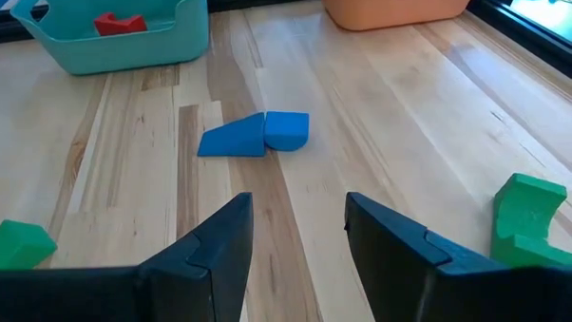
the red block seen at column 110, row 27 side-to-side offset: 21.9 centimetres left
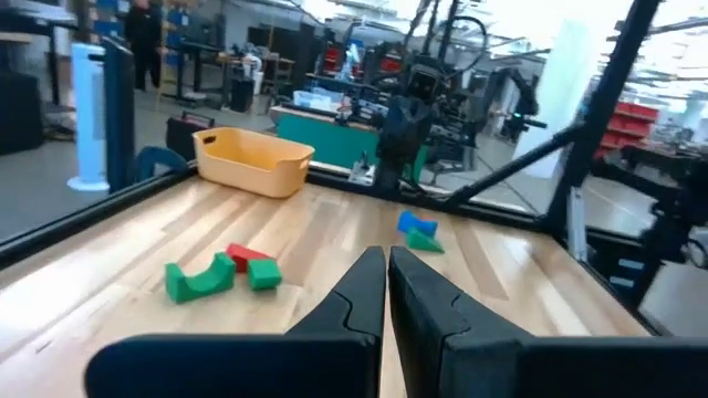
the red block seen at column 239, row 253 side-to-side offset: 14.7 centimetres left
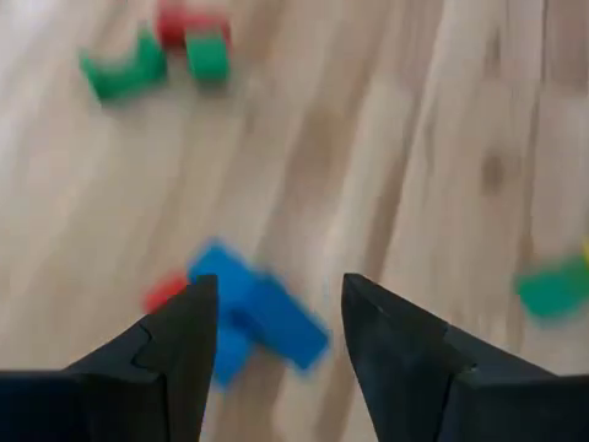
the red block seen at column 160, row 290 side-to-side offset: 6.5 centimetres left
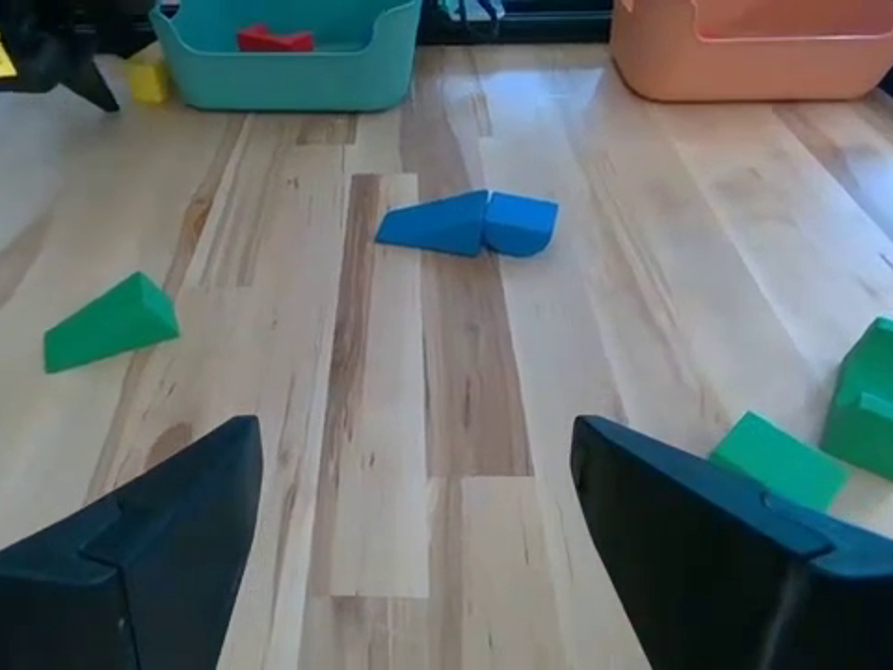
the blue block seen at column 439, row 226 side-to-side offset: 3.0 centimetres right
